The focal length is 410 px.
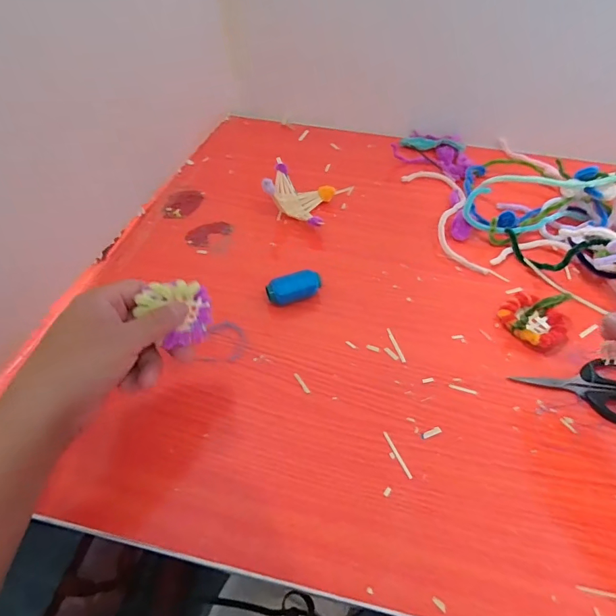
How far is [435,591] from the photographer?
0.896 feet

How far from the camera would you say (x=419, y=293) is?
432 millimetres

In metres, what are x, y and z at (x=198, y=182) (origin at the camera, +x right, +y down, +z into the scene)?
(-0.148, -0.169, 0.551)

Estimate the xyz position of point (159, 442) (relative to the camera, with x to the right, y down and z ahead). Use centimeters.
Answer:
(-12.2, 11.0, 33.5)

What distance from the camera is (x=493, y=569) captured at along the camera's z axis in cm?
27.9

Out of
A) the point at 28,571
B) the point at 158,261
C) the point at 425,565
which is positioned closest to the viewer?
the point at 425,565

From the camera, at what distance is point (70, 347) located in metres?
0.260

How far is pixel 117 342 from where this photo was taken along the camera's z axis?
0.895 ft

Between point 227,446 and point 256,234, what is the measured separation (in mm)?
255

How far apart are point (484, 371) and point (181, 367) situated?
0.915 feet

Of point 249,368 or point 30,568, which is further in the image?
point 30,568

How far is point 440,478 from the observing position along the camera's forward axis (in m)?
0.316

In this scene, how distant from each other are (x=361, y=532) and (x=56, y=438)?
0.213 meters

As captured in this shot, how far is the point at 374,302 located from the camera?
1.389 feet

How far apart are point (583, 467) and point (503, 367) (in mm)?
97

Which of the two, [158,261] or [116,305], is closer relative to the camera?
[116,305]

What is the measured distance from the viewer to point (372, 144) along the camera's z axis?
1.996 ft

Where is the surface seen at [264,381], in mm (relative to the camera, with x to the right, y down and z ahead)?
(-39, 66, 367)

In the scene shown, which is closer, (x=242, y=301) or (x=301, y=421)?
(x=301, y=421)

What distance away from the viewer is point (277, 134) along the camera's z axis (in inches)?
24.65

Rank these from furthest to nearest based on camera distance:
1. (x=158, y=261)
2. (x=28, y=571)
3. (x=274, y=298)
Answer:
(x=28, y=571)
(x=158, y=261)
(x=274, y=298)

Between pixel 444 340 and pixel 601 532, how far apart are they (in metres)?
0.184

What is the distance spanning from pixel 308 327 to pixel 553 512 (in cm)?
24.9
